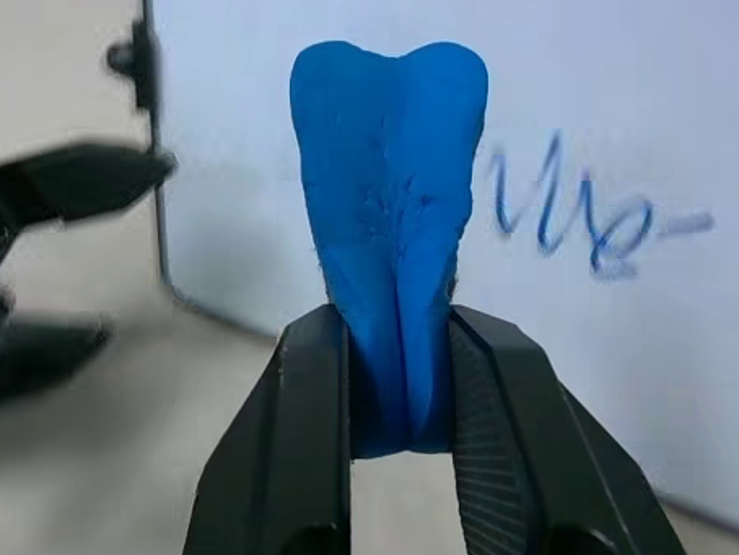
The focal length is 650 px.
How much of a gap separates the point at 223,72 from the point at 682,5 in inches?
5.88

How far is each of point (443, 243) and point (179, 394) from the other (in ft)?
0.603

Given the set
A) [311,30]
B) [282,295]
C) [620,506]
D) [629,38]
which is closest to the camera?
[620,506]

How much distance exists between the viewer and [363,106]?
3.90 inches

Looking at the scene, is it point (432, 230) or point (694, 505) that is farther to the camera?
point (694, 505)

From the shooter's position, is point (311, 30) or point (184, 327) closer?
point (311, 30)

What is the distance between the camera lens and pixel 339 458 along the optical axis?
64 mm

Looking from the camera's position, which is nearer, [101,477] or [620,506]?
[620,506]

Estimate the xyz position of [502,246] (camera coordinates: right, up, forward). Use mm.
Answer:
(45, 11, 223)

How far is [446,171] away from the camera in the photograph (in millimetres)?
98

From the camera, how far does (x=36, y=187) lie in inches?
8.36

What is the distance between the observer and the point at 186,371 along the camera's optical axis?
0.849 feet

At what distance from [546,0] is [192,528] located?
0.170 m

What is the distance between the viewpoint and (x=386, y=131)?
0.324ft

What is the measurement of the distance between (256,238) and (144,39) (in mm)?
88

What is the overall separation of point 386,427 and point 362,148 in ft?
0.136

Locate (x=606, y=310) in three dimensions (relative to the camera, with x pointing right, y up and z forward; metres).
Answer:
(0.078, -0.011, 0.219)

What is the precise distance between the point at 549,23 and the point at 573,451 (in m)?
0.149

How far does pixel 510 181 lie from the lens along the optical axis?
21.1 centimetres

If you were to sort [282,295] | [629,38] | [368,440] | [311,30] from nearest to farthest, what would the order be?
[368,440], [629,38], [311,30], [282,295]

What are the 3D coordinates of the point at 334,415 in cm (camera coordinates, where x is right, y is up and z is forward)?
(-0.4, -1.5, 6.9)

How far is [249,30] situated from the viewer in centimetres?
22.1

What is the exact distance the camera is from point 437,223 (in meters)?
0.097
